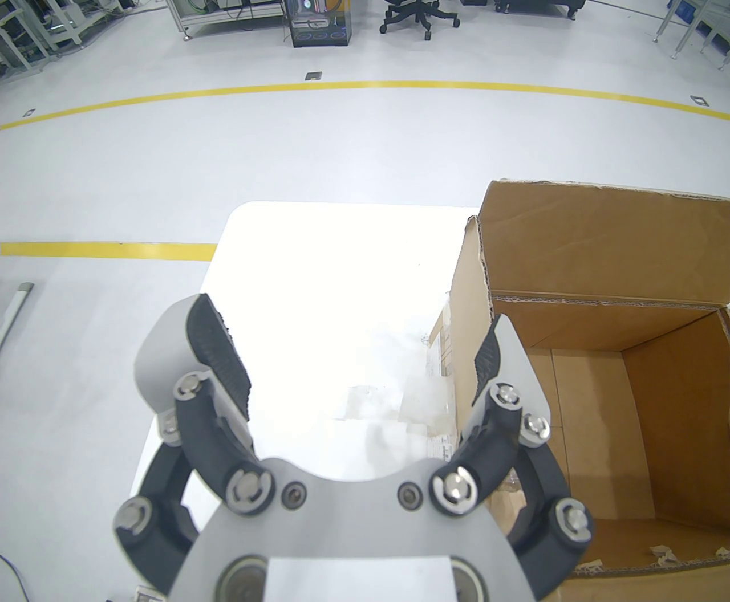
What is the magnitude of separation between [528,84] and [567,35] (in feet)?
3.82

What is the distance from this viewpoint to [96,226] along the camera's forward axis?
143.5cm

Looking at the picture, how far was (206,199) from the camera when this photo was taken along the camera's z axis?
1468 mm

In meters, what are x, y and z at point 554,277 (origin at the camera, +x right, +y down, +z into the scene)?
(0.188, -0.025, 0.250)

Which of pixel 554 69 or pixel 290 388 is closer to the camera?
pixel 290 388

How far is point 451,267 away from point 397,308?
5.08 inches

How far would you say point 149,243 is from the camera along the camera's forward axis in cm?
136.2

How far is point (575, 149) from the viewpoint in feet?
4.98

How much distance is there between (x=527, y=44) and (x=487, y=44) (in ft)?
1.16

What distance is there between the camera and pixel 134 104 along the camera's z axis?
1.95 m

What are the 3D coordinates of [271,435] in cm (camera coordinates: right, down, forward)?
(-11.9, 18.6, 38.2)

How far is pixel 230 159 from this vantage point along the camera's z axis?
1594mm

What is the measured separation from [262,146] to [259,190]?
1.215 ft

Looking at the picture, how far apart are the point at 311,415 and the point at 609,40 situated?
13.149 feet

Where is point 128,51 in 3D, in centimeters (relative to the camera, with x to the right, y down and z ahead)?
(-225.3, -251.3, 240.7)

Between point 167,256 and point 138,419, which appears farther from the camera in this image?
point 167,256

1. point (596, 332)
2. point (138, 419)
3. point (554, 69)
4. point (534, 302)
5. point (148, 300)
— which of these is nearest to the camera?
point (534, 302)

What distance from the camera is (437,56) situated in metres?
2.00

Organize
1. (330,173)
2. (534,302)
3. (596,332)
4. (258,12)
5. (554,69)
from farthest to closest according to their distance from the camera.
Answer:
(258,12)
(554,69)
(330,173)
(596,332)
(534,302)

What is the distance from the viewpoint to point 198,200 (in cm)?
146.7

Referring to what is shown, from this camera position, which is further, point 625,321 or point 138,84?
point 138,84

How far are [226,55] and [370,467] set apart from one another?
3.18 metres

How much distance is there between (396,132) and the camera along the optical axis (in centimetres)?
162.0
